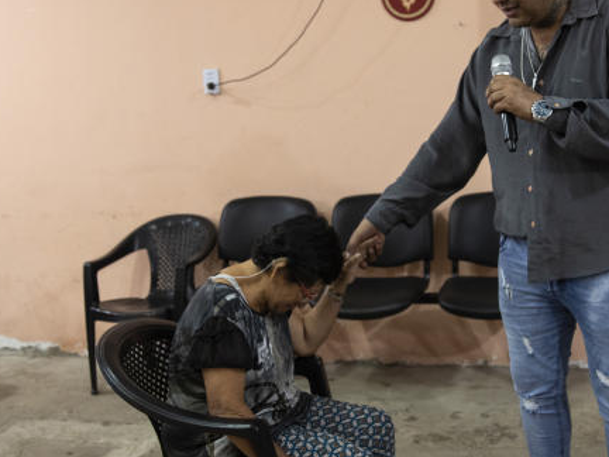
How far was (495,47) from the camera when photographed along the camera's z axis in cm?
230

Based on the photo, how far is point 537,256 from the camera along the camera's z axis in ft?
7.13

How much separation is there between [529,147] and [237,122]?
2.49 m

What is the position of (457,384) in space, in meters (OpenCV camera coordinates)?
(0.67, 0.68, 3.98)

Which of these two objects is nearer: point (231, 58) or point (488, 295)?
point (488, 295)

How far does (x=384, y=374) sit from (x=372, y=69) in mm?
1393

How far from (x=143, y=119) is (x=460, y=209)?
1638 mm

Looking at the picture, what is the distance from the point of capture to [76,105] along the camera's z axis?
4.72 metres

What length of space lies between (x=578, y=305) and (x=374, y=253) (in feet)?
1.78

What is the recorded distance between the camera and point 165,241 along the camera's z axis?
452 cm

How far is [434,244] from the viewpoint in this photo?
4.24 metres

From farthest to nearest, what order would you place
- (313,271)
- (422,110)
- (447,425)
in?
(422,110) → (447,425) → (313,271)

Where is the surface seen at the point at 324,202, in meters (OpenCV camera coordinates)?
(0.10, -0.12, 4.40)

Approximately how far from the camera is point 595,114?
1.96 meters

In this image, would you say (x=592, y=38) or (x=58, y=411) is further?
(x=58, y=411)

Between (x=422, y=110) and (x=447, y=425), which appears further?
(x=422, y=110)

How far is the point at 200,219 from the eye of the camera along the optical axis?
14.7 feet

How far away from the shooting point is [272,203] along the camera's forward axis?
4.33 metres

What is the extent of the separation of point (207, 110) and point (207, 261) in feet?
2.42

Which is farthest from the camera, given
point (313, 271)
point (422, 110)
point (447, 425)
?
point (422, 110)

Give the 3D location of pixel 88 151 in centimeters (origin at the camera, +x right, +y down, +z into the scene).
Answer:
(-107, -38, 474)

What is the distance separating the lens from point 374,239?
2.38 m

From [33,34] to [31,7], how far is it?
130mm
